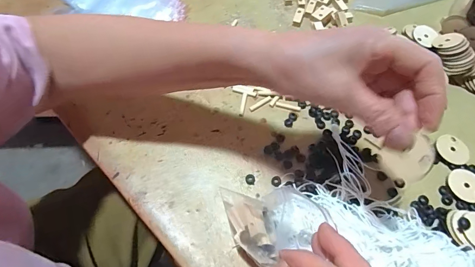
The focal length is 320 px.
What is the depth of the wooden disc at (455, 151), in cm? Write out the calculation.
Endpoints: (436, 150), (469, 150)
Physical span ≈ 3.6 cm
Span in pixels = 469 - 436 = 33 px
Distance = focal length × physical span / span in pixels = 320 × 3.6 / 33 = 34.9 cm
